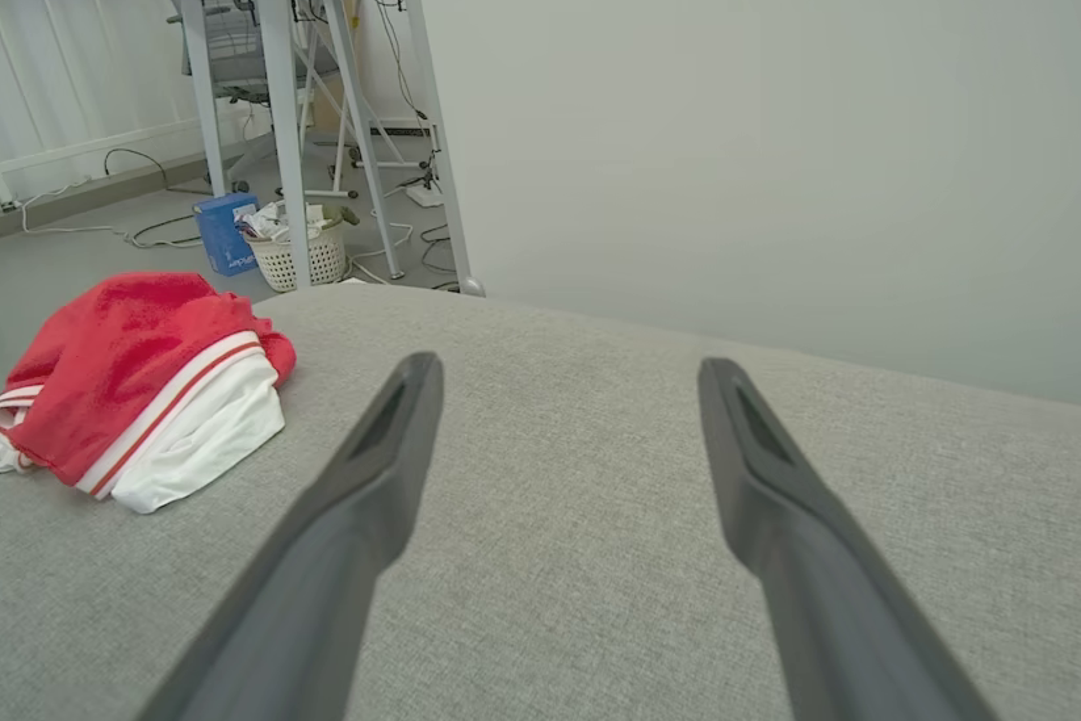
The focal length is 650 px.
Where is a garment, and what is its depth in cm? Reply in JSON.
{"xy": [134, 401], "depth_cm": 36.9}
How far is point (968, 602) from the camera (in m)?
0.237
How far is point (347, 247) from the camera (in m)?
1.870
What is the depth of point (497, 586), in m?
0.269
